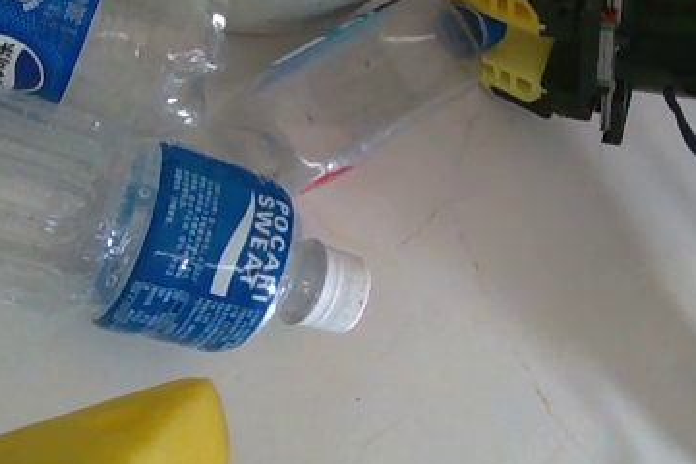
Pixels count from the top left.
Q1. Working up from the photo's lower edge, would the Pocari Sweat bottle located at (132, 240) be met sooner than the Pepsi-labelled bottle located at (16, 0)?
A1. Yes

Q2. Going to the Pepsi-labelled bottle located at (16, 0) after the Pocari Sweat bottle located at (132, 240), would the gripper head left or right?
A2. Left

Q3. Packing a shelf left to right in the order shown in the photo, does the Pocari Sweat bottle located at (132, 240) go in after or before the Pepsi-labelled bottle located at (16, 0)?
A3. After

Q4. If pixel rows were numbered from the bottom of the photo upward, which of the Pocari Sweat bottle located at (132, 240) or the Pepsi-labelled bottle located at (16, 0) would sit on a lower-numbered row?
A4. The Pocari Sweat bottle

